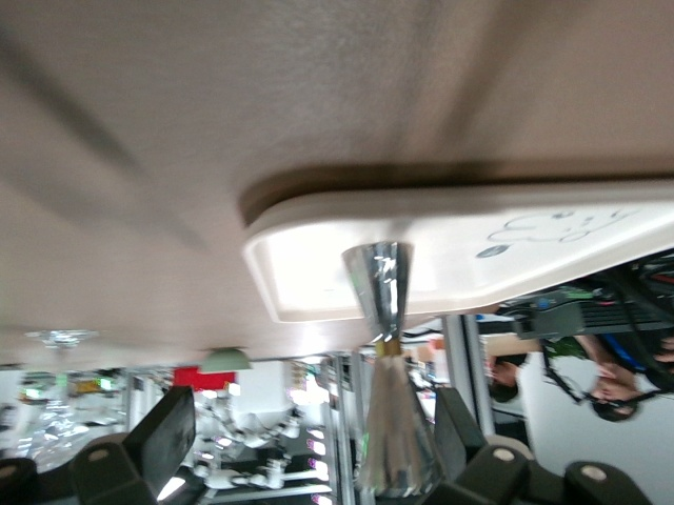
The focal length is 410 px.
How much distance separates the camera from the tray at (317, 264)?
roughly 25 centimetres
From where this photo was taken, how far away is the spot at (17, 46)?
roughly 7 centimetres
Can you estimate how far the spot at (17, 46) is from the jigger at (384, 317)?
roughly 18 centimetres
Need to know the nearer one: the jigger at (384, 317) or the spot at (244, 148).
the spot at (244, 148)
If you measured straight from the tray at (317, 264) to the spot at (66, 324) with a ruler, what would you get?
roughly 31 centimetres
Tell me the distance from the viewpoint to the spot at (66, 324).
roughly 41 centimetres
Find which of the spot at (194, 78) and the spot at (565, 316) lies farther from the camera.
the spot at (565, 316)
